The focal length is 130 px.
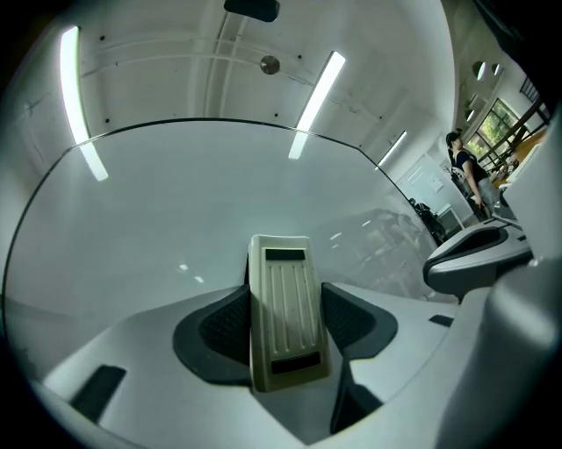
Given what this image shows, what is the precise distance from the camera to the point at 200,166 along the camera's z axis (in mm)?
175

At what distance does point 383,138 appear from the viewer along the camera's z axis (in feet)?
8.709

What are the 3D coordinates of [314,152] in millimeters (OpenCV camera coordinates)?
(91, -197, 344)

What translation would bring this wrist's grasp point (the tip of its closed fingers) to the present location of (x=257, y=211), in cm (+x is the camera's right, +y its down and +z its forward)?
(-3.9, -6.5, 5.0)

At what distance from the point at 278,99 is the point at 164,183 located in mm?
2622

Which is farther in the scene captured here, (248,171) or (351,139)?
(351,139)

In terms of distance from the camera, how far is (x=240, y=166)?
8.02 inches

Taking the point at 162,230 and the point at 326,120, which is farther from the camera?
the point at 326,120

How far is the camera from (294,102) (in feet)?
6.236

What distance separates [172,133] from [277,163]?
0.817ft

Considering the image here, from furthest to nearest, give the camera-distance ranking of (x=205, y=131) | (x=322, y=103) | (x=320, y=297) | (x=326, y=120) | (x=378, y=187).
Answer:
(x=326, y=120) > (x=322, y=103) > (x=378, y=187) > (x=205, y=131) > (x=320, y=297)

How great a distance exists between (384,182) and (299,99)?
252.3cm

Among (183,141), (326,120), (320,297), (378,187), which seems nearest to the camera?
(320,297)

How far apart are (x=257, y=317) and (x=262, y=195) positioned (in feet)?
0.473

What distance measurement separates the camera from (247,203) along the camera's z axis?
0.163 meters

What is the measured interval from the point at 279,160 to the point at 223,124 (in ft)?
0.691

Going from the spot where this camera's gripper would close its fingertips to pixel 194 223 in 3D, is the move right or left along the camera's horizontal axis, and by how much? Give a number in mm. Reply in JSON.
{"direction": "left", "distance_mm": 101}

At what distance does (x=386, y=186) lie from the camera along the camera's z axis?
1.392 feet

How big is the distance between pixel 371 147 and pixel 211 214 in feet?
14.029

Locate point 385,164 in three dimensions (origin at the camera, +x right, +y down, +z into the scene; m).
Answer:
(3.030, -1.685, 3.123)

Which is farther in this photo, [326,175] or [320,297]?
[326,175]

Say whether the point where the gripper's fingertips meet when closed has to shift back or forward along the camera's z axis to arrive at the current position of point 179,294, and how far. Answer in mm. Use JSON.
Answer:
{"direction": "back", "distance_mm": 24}

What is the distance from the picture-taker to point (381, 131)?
249.8cm

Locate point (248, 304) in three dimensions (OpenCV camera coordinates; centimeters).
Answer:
(-2.4, 5.9, 8.3)

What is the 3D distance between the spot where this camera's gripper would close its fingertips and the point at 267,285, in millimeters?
31

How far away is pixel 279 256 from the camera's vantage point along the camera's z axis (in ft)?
0.320

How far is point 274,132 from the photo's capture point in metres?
0.345
